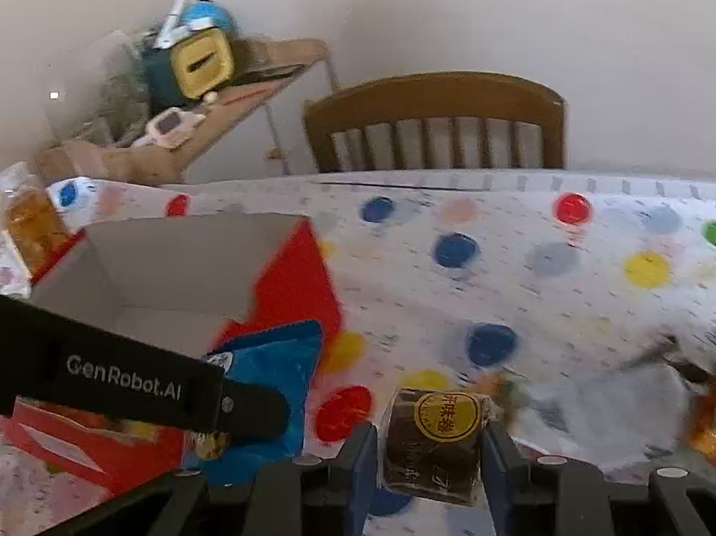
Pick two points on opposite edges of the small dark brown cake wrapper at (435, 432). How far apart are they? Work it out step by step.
Physical size: about 2.8 cm
Opposite edges: (424, 497), (443, 390)
Size in pixels = sqrt((443 - 424)^2 + (497 - 390)^2) = 109 px
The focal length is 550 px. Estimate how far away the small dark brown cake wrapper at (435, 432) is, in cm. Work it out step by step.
Distance = focal length * physical size / size in pixels = 550 * 2.8 / 109 = 14.1 cm
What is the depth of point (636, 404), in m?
0.29
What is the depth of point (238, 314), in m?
0.48
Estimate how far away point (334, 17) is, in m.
1.13
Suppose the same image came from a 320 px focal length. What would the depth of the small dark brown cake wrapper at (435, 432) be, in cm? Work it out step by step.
Distance = focal length * physical size / size in pixels = 320 * 2.8 / 109 = 8.2 cm
